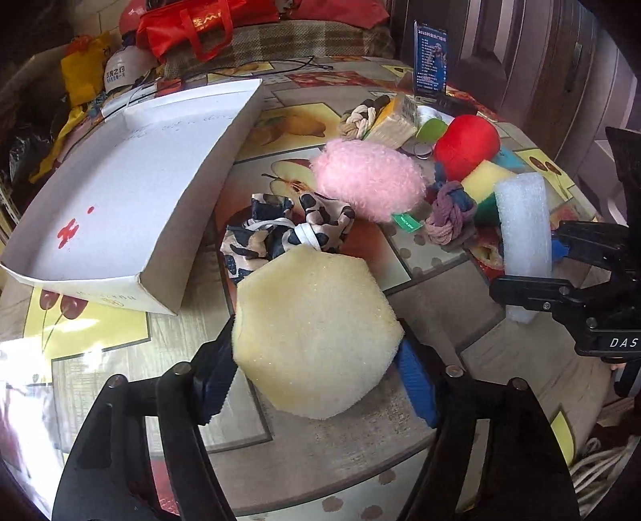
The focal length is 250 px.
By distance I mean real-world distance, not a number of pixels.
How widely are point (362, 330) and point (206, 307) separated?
3.44 inches

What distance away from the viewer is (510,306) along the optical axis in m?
0.121

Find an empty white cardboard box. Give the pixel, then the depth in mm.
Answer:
(119, 192), 177 mm

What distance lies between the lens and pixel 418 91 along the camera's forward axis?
0.332 metres

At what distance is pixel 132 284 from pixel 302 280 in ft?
0.242

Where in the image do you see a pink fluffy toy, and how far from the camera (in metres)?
[369, 176], 0.135 metres

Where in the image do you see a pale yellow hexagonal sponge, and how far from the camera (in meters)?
[316,332], 0.085 meters

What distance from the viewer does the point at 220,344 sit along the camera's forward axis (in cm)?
8.7

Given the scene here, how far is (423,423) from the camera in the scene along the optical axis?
0.094 meters

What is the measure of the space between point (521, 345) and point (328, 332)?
136 millimetres

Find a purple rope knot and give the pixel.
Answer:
(450, 212)

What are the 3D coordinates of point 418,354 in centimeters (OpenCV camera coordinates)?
(3.8, 3.5, 8.4)

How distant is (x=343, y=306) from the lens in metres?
0.090

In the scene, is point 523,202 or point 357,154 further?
point 357,154

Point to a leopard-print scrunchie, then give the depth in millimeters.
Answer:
(280, 232), 111 millimeters

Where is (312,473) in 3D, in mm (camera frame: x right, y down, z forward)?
(-2, 96, 82)

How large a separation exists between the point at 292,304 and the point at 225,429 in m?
0.073

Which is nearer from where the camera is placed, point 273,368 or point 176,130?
point 273,368

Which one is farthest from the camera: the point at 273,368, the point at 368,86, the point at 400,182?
the point at 368,86

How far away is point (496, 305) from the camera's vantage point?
13.1 centimetres

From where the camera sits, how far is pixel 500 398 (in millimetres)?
56

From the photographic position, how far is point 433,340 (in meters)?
0.120
